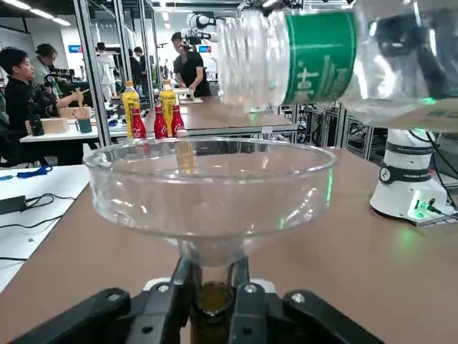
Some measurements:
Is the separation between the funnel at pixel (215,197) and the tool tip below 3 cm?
no
